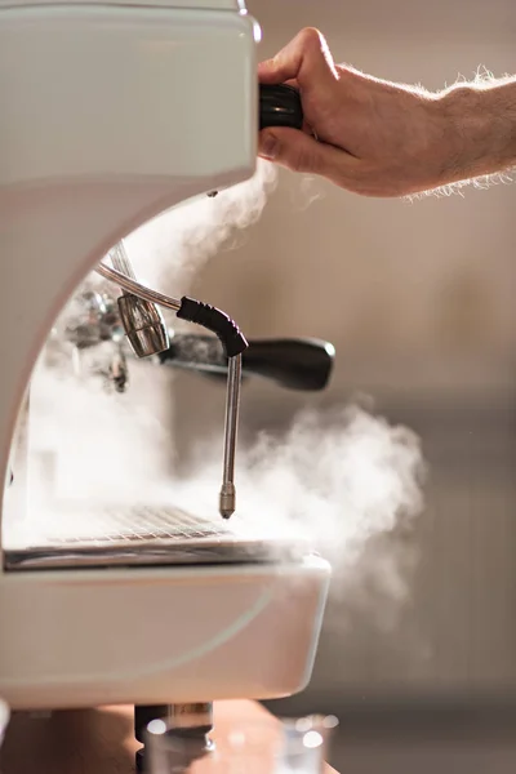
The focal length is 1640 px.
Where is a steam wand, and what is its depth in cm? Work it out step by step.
Position in the image: (231, 354)
Endpoints: (102, 263), (234, 511)
Apparent size = sqrt((234 - 102)^2 + (511 - 263)^2) = 281 px
True size ≈ 18.5 cm
Distance from the camera = focal length * true size / apparent size = 1640 * 18.5 / 281 = 108.0 cm
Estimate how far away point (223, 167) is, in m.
0.983
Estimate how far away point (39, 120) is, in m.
0.971
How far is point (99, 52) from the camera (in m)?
0.975
